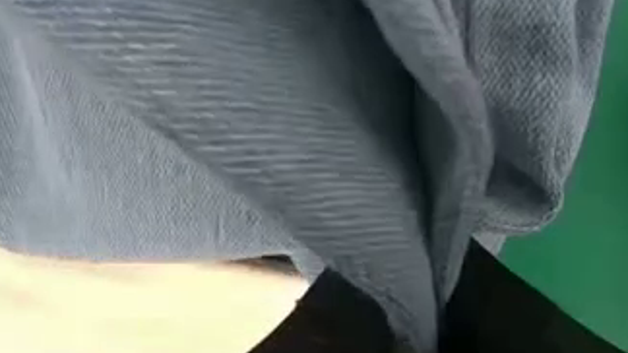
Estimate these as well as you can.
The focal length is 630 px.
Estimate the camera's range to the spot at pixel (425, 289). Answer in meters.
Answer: 0.084 meters
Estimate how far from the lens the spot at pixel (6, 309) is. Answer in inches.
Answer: 6.2 inches
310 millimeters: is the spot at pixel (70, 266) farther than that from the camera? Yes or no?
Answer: no
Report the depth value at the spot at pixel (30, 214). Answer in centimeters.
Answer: 14.3 centimeters
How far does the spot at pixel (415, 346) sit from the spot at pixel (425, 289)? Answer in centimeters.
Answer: 0.7 centimeters
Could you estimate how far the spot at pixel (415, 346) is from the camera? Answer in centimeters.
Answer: 8.3 centimeters
